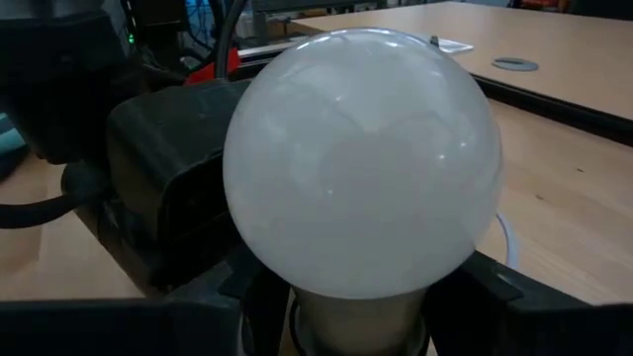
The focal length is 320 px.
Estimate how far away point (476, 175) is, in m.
0.061
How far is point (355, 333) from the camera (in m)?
0.078
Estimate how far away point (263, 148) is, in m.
0.063
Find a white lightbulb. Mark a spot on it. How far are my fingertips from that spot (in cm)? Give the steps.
Where the fingertips would meet: at (350, 233), depth ≈ 10.9 cm
White lightbulb: at (361, 159), depth ≈ 5.8 cm
Ahead = object depth - fingertip depth = 5.8 - 10.9 = -5.1 cm
Right of the fingertips ≈ -0.3 cm
Down from the fingertips ≈ -2.2 cm
Straight-line distance = √(ahead² + right² + down²) = √((-5.1)² + (-0.3)² + (-2.2)²) = 5.6 cm
